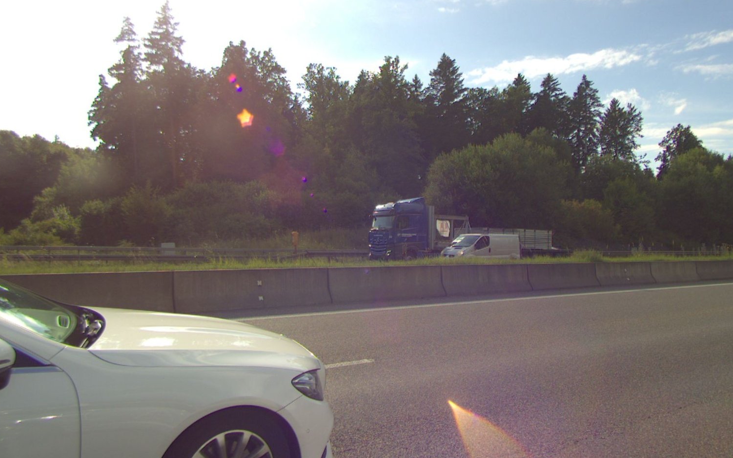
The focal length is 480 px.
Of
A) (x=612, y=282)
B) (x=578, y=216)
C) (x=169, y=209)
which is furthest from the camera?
(x=578, y=216)

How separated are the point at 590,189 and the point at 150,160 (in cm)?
6815

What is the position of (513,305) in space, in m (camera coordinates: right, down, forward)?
(3.25, 1.64, 10.78)

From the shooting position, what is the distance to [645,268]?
19002 mm

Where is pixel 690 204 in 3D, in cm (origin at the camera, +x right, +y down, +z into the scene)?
(4291, -312, 6574)

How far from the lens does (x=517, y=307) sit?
34.4 ft

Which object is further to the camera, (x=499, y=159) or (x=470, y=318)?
(x=499, y=159)

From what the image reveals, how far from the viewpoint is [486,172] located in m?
43.9

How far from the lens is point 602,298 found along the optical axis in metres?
12.2

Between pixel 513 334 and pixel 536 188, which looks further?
pixel 536 188

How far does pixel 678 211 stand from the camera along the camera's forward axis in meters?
67.1

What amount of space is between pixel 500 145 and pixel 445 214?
24831mm

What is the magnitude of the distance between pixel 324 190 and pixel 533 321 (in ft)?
137

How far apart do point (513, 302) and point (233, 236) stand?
3307 centimetres

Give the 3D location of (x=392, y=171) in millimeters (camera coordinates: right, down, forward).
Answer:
(3987, -8859, 77300)

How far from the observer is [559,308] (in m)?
10.6

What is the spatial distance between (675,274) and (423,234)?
12435 mm

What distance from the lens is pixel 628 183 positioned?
6368cm

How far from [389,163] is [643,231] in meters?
37.3

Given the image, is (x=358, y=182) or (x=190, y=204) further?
(x=358, y=182)

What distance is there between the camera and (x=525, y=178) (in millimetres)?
46316

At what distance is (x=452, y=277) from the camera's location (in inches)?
530

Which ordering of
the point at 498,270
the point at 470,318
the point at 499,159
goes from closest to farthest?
the point at 470,318, the point at 498,270, the point at 499,159
